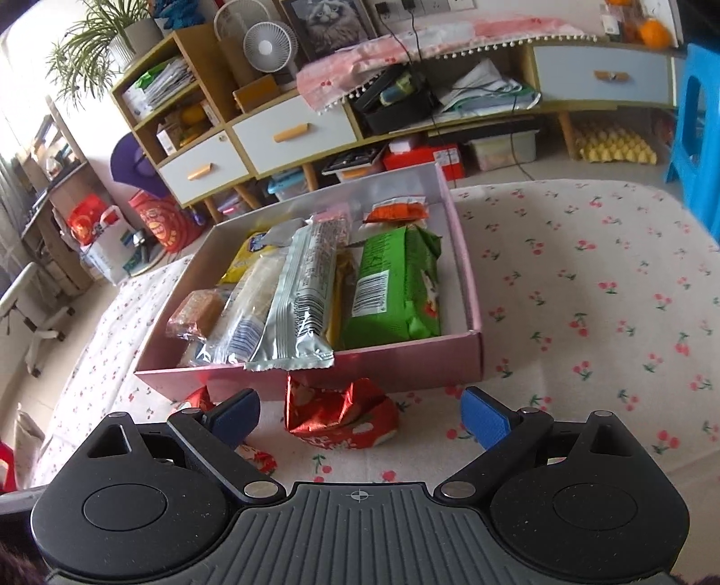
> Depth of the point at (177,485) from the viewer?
It's 5.2 cm away.
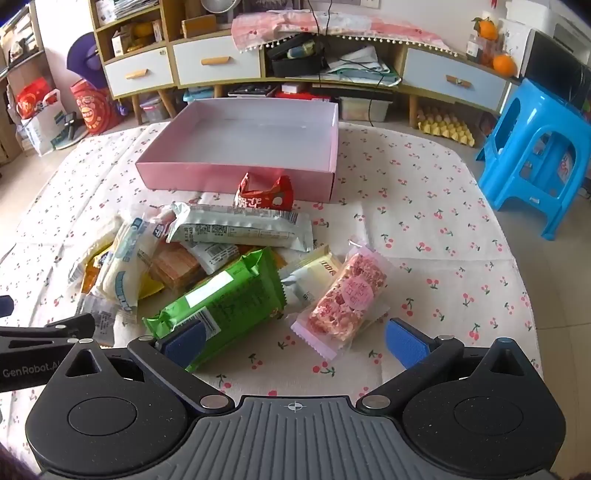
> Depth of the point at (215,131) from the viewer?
It's 41.3 cm away.
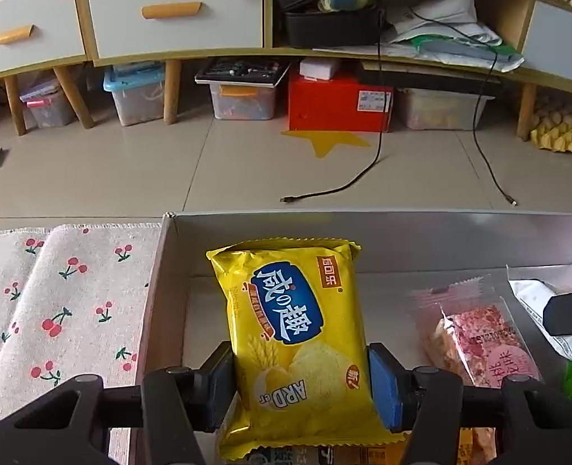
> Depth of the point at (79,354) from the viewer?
It's 17.9 cm away.
